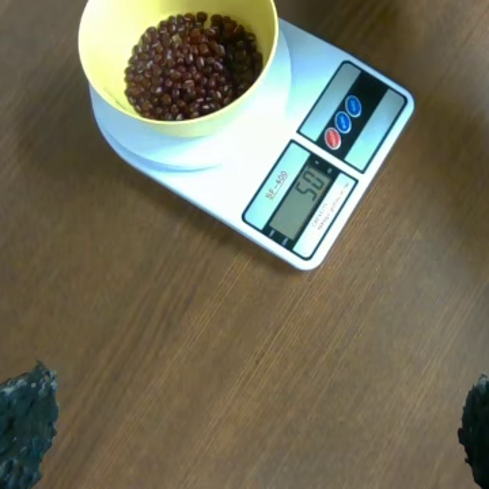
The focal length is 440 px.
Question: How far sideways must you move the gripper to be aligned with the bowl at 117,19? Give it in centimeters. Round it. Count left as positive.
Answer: +10

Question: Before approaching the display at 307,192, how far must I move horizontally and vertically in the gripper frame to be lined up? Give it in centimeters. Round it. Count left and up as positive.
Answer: [-3, -3]

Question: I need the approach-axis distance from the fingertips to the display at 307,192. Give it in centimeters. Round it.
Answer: 22

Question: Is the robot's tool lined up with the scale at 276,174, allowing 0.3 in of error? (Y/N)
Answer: N.

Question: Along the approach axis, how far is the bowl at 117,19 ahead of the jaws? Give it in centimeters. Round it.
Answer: 25

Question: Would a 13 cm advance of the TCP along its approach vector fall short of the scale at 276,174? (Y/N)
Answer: Y.

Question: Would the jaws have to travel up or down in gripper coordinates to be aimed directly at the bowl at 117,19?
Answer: up

